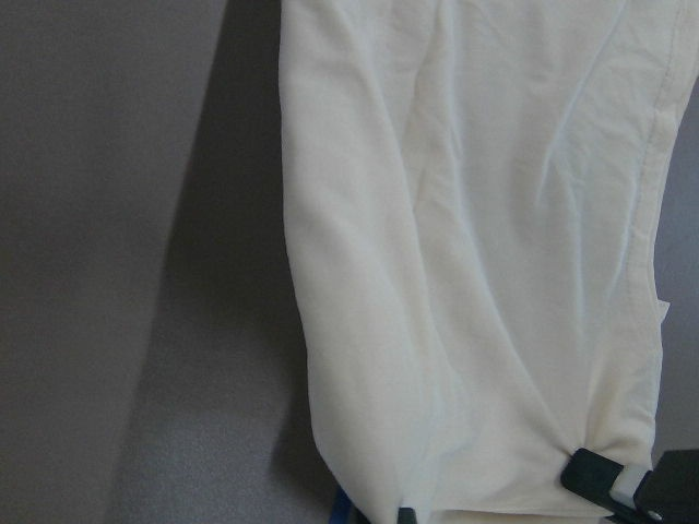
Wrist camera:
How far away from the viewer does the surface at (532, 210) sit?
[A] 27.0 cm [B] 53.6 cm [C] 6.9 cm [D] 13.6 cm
A

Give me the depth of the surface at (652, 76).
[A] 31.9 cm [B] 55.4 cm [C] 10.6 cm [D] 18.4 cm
A

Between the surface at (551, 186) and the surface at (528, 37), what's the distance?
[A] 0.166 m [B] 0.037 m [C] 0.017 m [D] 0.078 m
D

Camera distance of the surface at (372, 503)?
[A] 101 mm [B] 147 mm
B

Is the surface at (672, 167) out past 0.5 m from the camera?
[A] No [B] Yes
A

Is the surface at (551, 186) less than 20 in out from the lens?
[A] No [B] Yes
B

